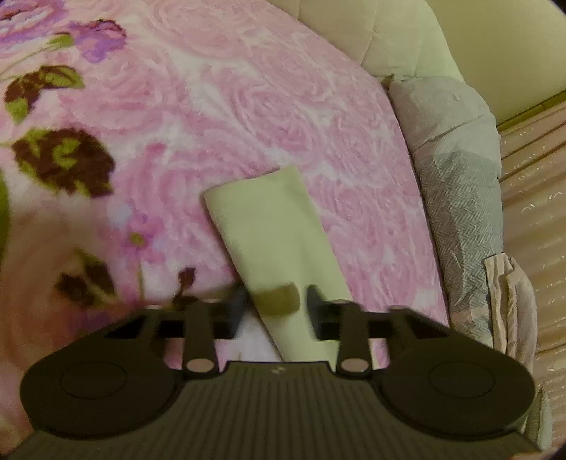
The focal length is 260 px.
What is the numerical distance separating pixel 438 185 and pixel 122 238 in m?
0.507

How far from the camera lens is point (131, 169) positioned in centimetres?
12.3

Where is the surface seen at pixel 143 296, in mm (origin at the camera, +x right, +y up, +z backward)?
(-62, -32, -109)

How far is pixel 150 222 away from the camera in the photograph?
0.123m

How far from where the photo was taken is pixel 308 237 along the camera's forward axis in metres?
0.198

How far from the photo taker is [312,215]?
0.209 meters

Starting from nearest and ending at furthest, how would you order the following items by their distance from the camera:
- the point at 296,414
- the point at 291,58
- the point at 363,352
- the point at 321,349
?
the point at 296,414 → the point at 363,352 → the point at 321,349 → the point at 291,58

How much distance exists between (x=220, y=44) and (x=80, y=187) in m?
0.193

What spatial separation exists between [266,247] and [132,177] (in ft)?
0.299

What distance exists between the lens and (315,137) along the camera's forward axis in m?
0.255

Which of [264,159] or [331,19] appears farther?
[331,19]

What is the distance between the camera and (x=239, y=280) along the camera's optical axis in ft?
0.487

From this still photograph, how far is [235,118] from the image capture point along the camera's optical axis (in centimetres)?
18.9

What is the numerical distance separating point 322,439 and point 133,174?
0.138m

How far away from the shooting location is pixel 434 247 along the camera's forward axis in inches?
16.85

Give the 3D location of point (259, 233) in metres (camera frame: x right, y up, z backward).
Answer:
(-0.012, -0.004, -0.168)

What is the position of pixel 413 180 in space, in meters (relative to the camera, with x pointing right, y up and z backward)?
(0.256, 0.087, -0.450)

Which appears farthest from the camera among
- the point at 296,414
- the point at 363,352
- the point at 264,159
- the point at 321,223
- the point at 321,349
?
the point at 321,223

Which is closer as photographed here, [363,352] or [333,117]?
[363,352]

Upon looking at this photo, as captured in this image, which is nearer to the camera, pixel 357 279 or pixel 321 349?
pixel 321 349

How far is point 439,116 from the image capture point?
465mm

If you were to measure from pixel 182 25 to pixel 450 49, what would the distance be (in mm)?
963
